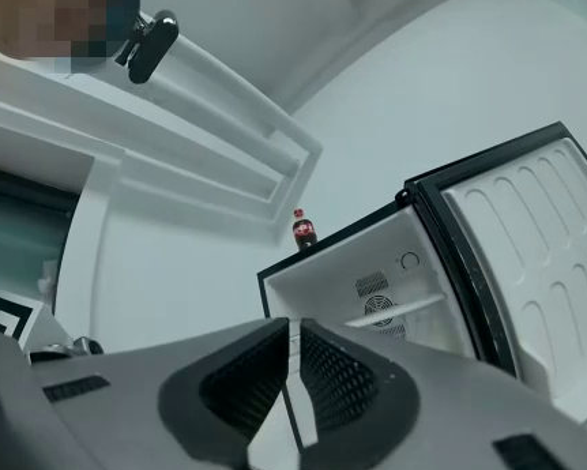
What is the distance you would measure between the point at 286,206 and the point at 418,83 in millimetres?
1028

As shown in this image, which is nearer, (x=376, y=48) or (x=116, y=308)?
(x=116, y=308)

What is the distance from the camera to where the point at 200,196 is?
40.72 inches

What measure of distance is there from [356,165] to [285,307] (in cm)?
78.8

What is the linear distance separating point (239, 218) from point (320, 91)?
1.087m

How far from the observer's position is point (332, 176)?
1070mm

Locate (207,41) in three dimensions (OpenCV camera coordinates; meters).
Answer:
(-0.654, -1.424, 1.094)

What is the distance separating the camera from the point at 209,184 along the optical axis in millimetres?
1103

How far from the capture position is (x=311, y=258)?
430 mm

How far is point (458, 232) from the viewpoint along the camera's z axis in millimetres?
226

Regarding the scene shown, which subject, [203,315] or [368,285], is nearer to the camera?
[368,285]

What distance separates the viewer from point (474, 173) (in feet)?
0.794

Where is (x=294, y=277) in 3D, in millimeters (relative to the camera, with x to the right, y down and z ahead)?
(3, 105, 507)

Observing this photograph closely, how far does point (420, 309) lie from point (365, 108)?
1064mm

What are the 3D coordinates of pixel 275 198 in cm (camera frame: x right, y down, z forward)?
(-12.1, -24.9, 136.8)

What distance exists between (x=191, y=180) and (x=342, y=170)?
0.815m

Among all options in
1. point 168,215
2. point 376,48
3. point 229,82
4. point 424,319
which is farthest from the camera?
point 376,48

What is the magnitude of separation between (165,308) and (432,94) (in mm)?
1494

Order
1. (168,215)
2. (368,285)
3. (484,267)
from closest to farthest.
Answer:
(484,267) < (368,285) < (168,215)

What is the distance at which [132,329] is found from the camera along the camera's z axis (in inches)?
22.85

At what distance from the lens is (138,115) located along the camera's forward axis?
72.7 cm

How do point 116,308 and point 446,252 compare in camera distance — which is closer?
point 446,252

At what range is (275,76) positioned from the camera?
4.914ft
